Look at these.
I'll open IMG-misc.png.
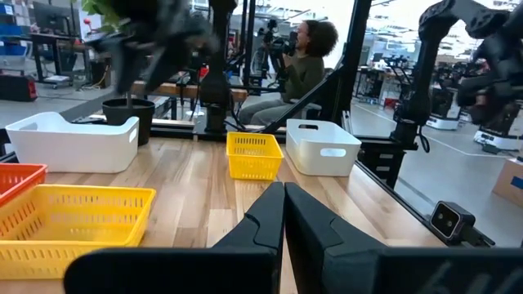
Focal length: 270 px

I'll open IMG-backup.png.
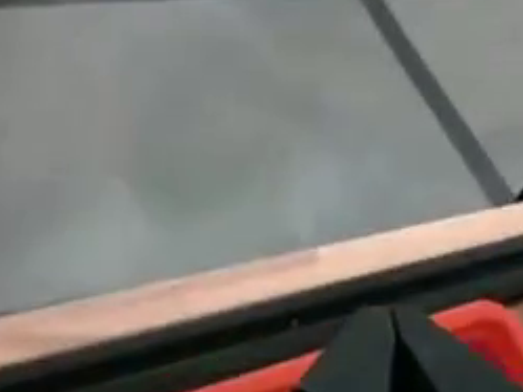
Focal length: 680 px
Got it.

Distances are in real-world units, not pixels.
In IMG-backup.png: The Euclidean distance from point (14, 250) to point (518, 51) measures 141 cm.
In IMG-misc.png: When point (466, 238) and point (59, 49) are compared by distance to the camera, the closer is point (466, 238).
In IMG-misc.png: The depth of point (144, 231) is 37 cm.
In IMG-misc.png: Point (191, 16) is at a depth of 37 cm.
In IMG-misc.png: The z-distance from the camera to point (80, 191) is 37 cm.
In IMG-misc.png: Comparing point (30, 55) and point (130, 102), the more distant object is point (30, 55).
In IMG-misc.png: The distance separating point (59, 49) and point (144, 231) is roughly 556 cm.
